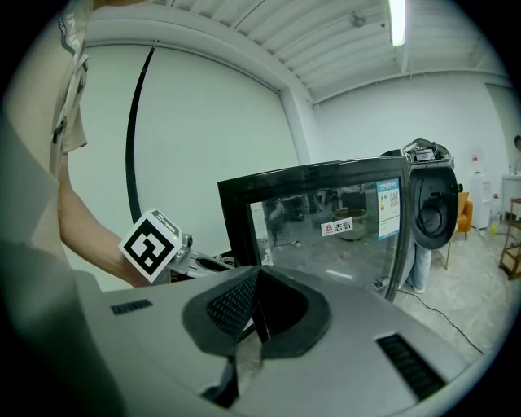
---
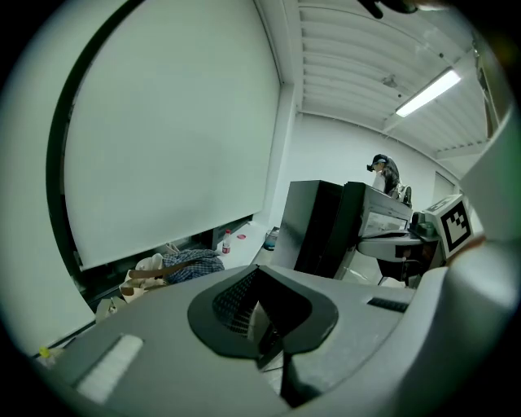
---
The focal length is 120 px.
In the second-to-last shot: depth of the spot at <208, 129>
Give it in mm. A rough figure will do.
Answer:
824
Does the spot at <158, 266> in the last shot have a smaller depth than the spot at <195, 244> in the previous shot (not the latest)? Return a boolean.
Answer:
True
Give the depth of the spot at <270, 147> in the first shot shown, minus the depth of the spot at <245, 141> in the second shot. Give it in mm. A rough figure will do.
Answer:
313
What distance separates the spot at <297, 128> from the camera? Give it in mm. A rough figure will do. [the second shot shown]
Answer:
2358
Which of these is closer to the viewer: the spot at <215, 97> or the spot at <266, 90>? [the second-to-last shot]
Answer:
spot at <215, 97>
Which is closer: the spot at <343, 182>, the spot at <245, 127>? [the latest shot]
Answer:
spot at <245, 127>
